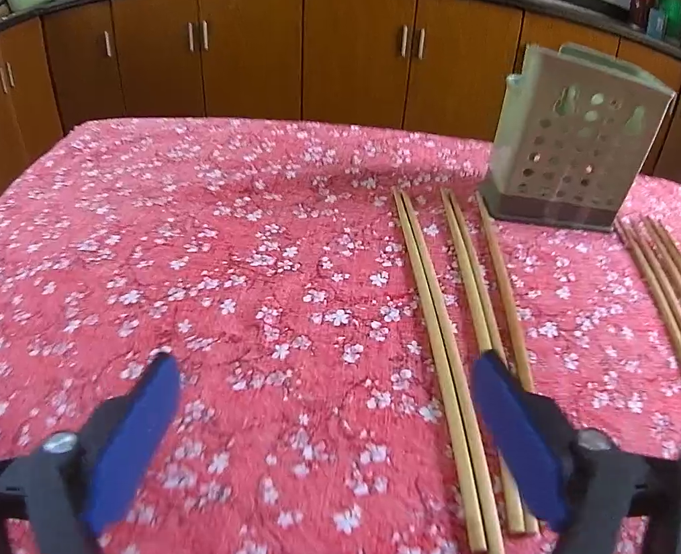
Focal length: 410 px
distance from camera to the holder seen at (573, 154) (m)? Roughly 0.28 meters from the viewpoint.
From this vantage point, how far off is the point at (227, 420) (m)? That's 0.19 meters.
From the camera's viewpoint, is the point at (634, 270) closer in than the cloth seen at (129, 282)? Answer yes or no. no
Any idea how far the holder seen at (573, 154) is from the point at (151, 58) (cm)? Around 159 centimeters, point to point.
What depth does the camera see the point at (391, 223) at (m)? Depth: 0.31 meters.
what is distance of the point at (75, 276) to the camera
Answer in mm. About 243 millimeters from the camera.
